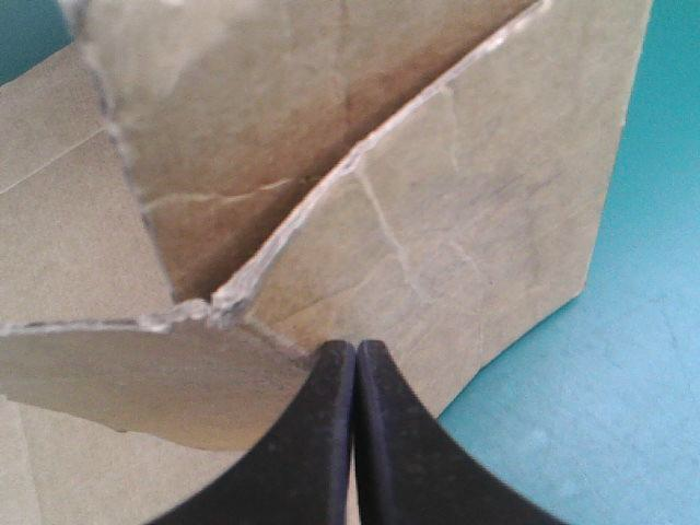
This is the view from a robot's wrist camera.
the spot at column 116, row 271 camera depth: 33.1 cm
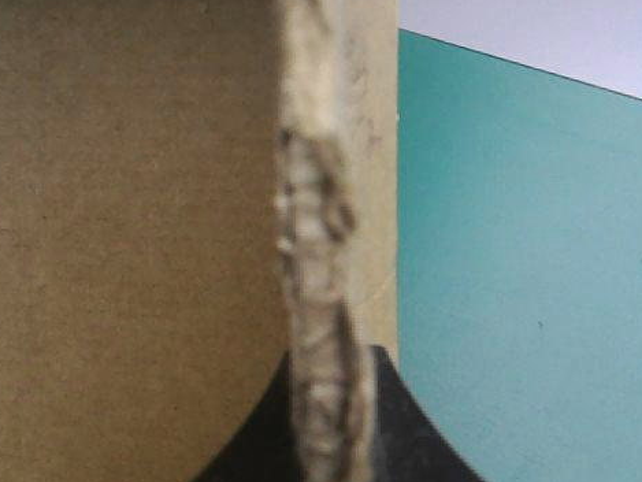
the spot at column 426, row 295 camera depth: 47.2 cm
